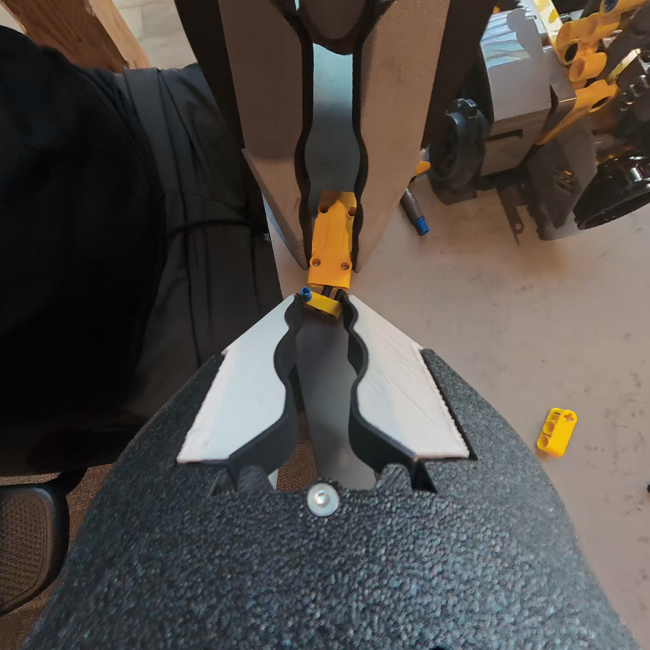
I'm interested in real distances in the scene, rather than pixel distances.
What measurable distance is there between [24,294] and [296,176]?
0.186 meters

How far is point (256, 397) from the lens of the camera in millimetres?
78

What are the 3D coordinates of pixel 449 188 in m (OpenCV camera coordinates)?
(0.074, -0.081, 0.162)

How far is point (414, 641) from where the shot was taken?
1.45 inches

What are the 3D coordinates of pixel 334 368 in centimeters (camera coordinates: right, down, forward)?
(0.5, 2.4, 14.9)

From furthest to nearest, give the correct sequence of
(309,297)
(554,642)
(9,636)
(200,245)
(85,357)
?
1. (9,636)
2. (200,245)
3. (85,357)
4. (309,297)
5. (554,642)

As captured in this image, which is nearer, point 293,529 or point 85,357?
point 293,529

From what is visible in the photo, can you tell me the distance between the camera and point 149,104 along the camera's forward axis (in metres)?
0.276

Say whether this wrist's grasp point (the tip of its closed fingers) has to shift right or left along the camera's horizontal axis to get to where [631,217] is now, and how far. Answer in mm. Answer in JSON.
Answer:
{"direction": "right", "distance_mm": 179}

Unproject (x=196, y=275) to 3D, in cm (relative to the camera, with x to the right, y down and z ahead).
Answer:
(-12.4, -4.8, 26.3)

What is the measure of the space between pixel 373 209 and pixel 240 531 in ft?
0.395

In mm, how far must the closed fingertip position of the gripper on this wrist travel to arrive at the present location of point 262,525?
116

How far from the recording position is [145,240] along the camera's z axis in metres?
0.240

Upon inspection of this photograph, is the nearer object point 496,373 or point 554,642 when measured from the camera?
point 554,642

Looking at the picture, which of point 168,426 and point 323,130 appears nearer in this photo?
point 168,426

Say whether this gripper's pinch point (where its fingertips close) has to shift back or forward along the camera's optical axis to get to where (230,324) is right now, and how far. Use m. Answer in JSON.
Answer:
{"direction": "forward", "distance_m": 0.116}

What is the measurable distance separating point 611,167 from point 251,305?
258 millimetres

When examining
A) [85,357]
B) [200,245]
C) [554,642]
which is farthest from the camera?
[200,245]

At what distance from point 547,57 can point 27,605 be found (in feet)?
4.523

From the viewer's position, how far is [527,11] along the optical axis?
0.117m

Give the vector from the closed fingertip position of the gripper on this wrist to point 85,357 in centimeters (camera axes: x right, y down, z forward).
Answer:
(-19.8, 4.1, 7.3)

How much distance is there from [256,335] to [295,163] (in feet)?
0.235

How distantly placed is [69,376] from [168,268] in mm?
120

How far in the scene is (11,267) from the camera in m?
0.159

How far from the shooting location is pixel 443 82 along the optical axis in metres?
0.091

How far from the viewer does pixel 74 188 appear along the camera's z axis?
0.184 m

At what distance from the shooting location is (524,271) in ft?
0.510
